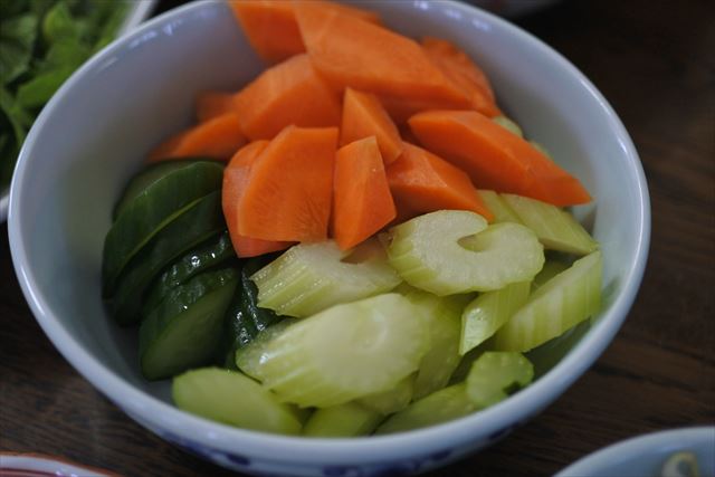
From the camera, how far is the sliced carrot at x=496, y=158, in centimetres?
29.8 cm, roughly.
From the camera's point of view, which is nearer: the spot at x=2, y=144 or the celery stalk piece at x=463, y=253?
The closer one is the celery stalk piece at x=463, y=253.
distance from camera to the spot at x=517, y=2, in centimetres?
The spot at x=517, y=2 sits about 37.1 cm away.
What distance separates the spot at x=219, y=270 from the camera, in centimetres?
The spot at x=219, y=270 sits about 28.9 cm away.
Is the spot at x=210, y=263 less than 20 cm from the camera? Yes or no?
no
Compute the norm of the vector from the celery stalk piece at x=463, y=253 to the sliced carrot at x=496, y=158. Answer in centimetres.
It's about 3.1 cm.
